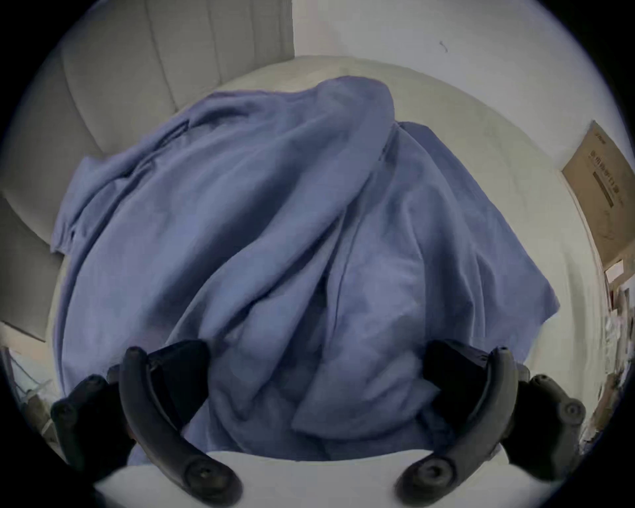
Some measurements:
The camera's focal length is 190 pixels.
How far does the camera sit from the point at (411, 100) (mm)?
Looks like 196 mm.
